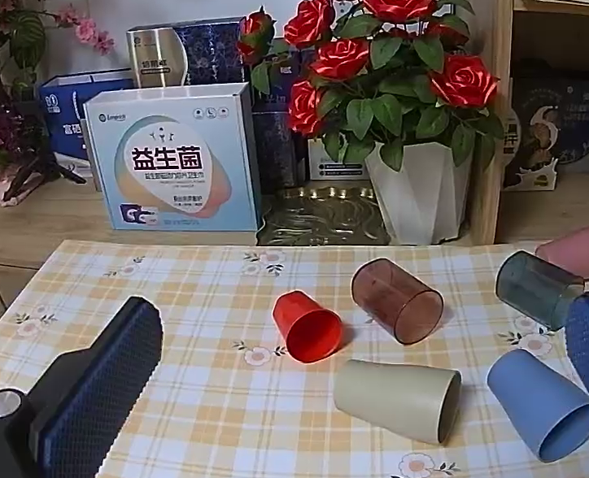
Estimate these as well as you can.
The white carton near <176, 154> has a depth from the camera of 78.8 cm.
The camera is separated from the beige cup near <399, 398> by 42.5 cm.
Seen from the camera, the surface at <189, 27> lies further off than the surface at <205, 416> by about 29.3 cm.
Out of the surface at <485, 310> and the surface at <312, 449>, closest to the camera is the surface at <312, 449>.
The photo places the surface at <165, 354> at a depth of 57.5 cm.
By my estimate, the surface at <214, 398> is 51.4 cm from the camera.
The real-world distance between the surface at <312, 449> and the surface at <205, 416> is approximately 11.7 cm.
